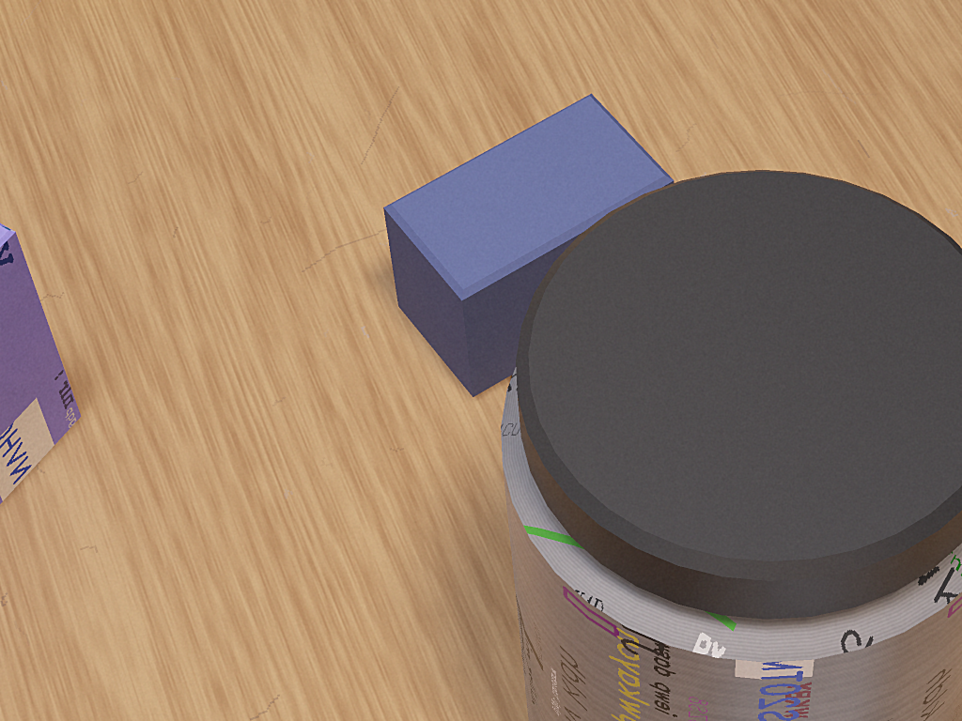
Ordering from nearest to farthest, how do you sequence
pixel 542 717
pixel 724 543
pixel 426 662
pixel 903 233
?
pixel 724 543, pixel 903 233, pixel 542 717, pixel 426 662

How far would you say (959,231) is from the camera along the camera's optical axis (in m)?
0.512

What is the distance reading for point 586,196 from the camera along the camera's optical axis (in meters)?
0.478

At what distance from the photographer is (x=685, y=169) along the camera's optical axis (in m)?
0.527

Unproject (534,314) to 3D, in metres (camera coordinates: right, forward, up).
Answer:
(0.008, 0.365, 0.007)

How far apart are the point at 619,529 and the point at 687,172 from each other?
19.6cm

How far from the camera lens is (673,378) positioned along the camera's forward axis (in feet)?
1.169

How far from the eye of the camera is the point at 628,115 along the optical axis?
21.12 inches

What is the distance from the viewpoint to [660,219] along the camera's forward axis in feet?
1.226

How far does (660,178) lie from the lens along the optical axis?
47.9cm

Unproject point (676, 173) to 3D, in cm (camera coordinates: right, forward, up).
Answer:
(4.3, 52.6, 4.1)

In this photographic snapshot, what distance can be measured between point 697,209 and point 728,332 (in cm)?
2.4

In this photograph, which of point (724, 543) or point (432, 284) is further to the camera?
point (432, 284)

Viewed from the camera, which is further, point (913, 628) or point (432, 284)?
point (432, 284)

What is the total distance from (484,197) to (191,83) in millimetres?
102

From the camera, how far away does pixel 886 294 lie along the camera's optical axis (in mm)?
363

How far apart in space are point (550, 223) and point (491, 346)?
29 millimetres
